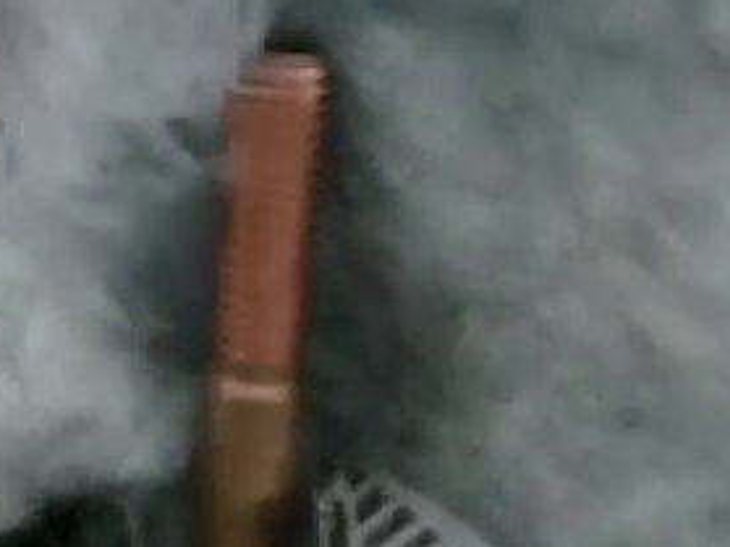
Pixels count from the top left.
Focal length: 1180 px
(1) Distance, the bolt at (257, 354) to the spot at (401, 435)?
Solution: 0.028 m
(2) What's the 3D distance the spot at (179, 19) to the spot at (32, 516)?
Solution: 0.060 m
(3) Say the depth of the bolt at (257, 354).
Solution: 0.110 m
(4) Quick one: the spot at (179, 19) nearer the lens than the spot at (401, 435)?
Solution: yes
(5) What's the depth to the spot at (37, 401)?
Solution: 0.123 m
